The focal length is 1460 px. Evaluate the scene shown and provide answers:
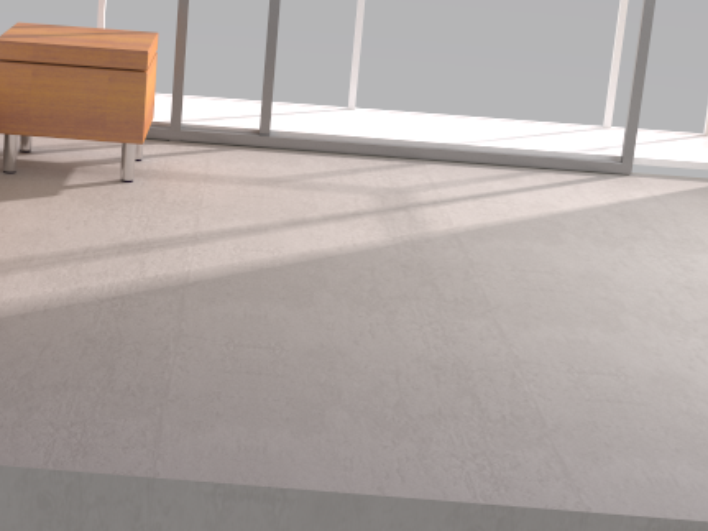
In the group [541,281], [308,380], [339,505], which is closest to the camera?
[339,505]

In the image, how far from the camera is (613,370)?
4.39 metres

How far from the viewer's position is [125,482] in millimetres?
3367

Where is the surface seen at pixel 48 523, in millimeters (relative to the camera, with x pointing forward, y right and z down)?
(3388, -713, 602)

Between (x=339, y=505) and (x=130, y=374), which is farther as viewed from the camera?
(x=130, y=374)

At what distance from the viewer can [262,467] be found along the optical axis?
3.48m

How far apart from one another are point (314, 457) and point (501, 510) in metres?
0.46

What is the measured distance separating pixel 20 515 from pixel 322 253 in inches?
82.5

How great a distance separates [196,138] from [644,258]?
2274 mm

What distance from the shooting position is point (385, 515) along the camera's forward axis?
3.43 metres

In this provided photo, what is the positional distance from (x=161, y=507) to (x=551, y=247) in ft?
8.62

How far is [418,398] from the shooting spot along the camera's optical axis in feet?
13.2

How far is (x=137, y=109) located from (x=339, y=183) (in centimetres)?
98

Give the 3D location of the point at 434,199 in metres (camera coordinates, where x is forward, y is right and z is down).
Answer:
(6.21, 0.34, -0.28)

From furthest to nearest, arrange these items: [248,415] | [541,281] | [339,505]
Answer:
[541,281] > [248,415] > [339,505]

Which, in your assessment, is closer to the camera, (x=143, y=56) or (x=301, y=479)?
(x=301, y=479)

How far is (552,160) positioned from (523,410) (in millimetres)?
3127

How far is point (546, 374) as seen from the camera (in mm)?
4302

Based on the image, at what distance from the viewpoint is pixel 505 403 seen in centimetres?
404

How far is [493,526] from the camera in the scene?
11.3 ft

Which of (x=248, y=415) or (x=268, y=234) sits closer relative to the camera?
(x=248, y=415)

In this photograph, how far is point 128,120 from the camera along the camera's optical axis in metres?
5.87

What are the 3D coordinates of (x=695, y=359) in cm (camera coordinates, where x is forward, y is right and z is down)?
(456, 103, 28)
